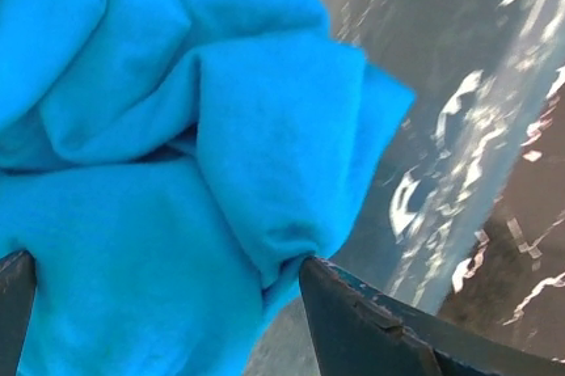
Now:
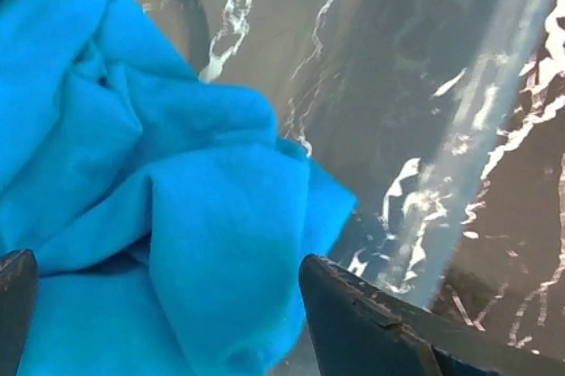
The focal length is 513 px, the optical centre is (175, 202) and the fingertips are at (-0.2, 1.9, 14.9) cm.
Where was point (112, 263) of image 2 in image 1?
[159, 153]
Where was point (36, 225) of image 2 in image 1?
[82, 123]
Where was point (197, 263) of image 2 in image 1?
[246, 145]
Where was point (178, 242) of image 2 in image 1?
[227, 124]
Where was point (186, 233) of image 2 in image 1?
[235, 115]
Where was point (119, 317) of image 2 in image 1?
[168, 211]
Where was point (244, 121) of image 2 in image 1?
[295, 20]
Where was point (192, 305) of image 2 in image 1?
[241, 185]
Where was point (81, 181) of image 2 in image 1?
[128, 78]
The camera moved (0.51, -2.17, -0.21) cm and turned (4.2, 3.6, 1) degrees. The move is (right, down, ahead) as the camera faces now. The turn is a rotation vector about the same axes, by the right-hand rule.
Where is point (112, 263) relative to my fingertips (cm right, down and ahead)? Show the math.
Match in image 1: (159, 153)
Lens distortion: small
Without the rotation = (159, 153) rotated by (-4.2, -3.6, -1) degrees = (126, 191)
Disparity in y = 191 - 263 = -72 px
Pixels from centre = 191 - 202 = -11 px
Depth = (focal length · move down - pixels from centre · move ahead) / disparity = (513 · (-2.17) - (-11) · (-0.21)) / (-72) = (-1113.21 - 2.31) / (-72) = -1115.52 / (-72) = 15.5 cm
Right of the camera = (x - centre x) · depth / focal length = (112 - 175) · 15.5 / 513 = -1.9 cm
Down from the camera = (y - centre y) · depth / focal length = (263 - 202) · 15.5 / 513 = 1.8 cm
Offset = (right, down, depth) - fingertips = (-1.9, 1.8, 15.5) - (-0.2, 1.9, 14.9) = (-1.7, -0.1, 0.6) cm
Between the fingers? yes
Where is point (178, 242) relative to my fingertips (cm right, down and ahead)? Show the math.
Match in image 1: (227, 124)
Lens distortion: small
Without the rotation = (227, 124) rotated by (-4.2, -3.6, -1) degrees = (193, 162)
Disparity in y = 162 - 242 = -80 px
Pixels from centre = 162 - 202 = -40 px
Depth = (focal length · move down - pixels from centre · move ahead) / disparity = (513 · (-2.17) - (-40) · (-0.21)) / (-80) = (-1113.21 - 8.4) / (-80) = -1121.61 / (-80) = 14.0 cm
Right of the camera = (x - centre x) · depth / focal length = (178 - 175) · 14.0 / 513 = 0.1 cm
Down from the camera = (y - centre y) · depth / focal length = (242 - 202) · 14.0 / 513 = 1.1 cm
Offset = (right, down, depth) - fingertips = (0.1, 1.1, 14.0) - (-0.2, 1.9, 14.9) = (0.3, -0.8, -0.9) cm
Between the fingers? maybe
